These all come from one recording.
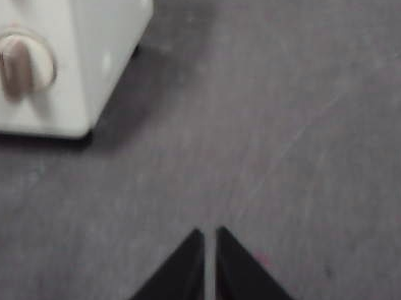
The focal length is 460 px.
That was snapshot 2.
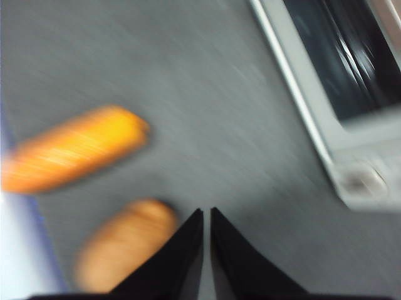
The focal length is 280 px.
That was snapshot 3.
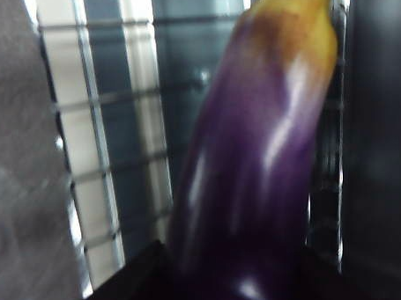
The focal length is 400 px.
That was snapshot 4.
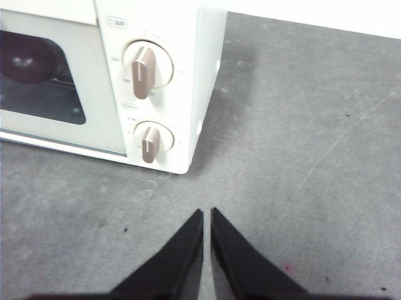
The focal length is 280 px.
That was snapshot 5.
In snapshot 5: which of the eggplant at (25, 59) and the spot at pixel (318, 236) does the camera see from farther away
spot at pixel (318, 236)
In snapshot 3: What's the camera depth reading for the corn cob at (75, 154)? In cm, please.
26.2
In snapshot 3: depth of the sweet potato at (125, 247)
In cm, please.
24.5
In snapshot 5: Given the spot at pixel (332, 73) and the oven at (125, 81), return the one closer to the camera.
oven at (125, 81)
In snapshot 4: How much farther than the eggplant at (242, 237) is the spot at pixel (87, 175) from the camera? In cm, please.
12.1
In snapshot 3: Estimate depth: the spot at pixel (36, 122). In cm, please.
28.9
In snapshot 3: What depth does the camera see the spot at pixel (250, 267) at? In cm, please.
7.5
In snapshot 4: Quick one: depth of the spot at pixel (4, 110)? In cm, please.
18.1
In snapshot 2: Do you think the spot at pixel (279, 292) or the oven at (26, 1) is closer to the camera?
spot at pixel (279, 292)
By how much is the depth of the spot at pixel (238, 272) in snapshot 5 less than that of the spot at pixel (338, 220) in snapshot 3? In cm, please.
30.3
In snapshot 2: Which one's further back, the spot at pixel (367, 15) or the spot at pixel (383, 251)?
spot at pixel (367, 15)
